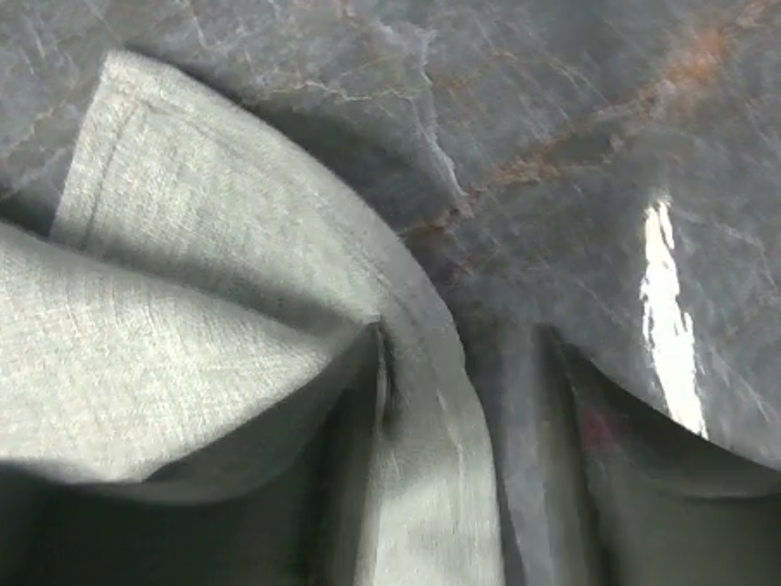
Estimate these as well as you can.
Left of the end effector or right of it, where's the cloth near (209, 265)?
The cloth near (209, 265)? left.
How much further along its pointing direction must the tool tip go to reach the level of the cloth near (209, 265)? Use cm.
2.7 cm from the fingertips.
